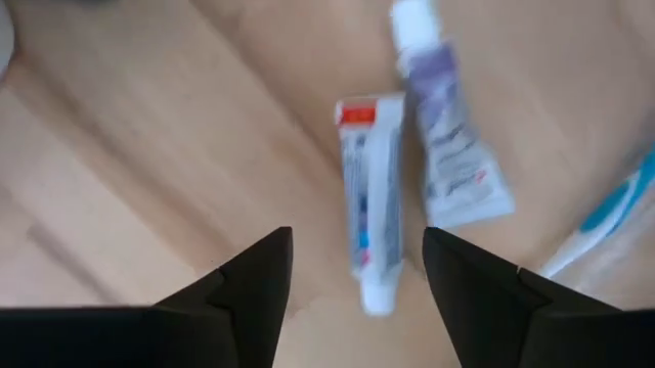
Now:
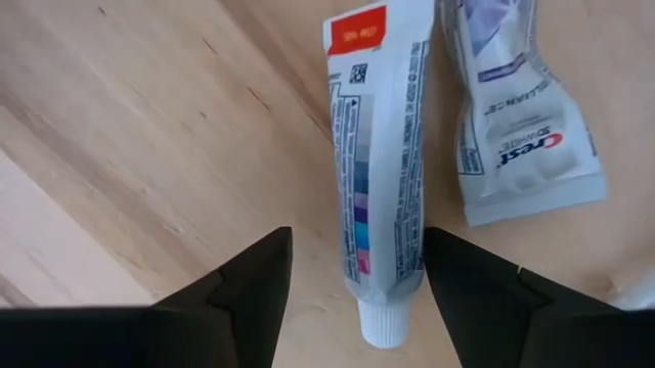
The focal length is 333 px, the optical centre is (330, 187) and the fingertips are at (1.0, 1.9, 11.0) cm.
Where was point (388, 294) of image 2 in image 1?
[382, 278]
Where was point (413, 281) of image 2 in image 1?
[398, 269]
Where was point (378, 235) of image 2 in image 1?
[374, 239]
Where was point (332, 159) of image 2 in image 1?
[342, 191]
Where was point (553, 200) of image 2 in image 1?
[481, 213]
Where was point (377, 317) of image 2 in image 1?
[374, 294]
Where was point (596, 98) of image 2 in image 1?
[507, 147]
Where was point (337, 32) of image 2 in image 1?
[345, 113]
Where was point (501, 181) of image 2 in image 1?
[450, 202]
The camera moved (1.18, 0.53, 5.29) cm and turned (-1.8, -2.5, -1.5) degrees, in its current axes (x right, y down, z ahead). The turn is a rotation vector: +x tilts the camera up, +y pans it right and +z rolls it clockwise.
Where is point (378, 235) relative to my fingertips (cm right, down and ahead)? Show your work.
In image 1: (374, 239)
Lens distortion: small
Without the rotation = (374, 239) rotated by (1.8, 2.5, 1.5) degrees = (387, 230)
Disparity in x = 387 - 378 = 9 px, too small to triangulate
Estimated depth ≈ 8.5 cm
Right of the camera = (x - centre x) · depth / focal length = (378 - 330) · 8.5 / 333 = 1.2 cm
Down from the camera = (y - centre y) · depth / focal length = (235 - 187) · 8.5 / 333 = 1.2 cm
Offset = (right, down, depth) - fingertips = (1.2, 1.2, 8.5) - (1.0, 1.9, 11.0) = (0.2, -0.7, -2.5) cm
Is that point where the fingertips would close? maybe
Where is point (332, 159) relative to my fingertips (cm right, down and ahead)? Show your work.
In image 1: (342, 191)
Lens distortion: small
Without the rotation = (342, 191) rotated by (1.8, 2.5, 1.5) degrees = (357, 181)
Disparity in x = 357 - 332 = 25 px
Pixels from centre = 357 - 330 = 27 px
Depth = (focal length · move right - pixels from centre · move ahead) / disparity = (333 · 1.18 - 27 · 5.29) / 25 = (392.94 - 142.83) / 25 = 250.11 / 25 = 10.0 cm
Right of the camera = (x - centre x) · depth / focal length = (332 - 330) · 10.0 / 333 = 0.1 cm
Down from the camera = (y - centre y) · depth / focal length = (159 - 187) · 10.0 / 333 = -0.8 cm
Offset = (right, down, depth) - fingertips = (0.1, -0.8, 10.0) - (1.0, 1.9, 11.0) = (-0.9, -2.7, -1.0) cm
Is that point where the fingertips would close? no
